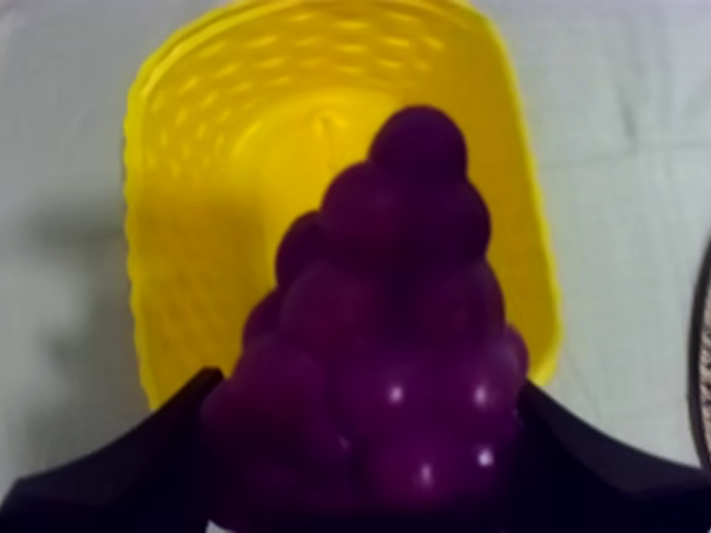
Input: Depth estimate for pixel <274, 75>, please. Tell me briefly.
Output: Roughly 33 cm.
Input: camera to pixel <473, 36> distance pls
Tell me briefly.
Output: Estimated at 26 cm.
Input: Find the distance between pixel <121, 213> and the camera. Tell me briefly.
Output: Roughly 37 cm.
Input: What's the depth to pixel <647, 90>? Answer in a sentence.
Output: It's about 35 cm away.
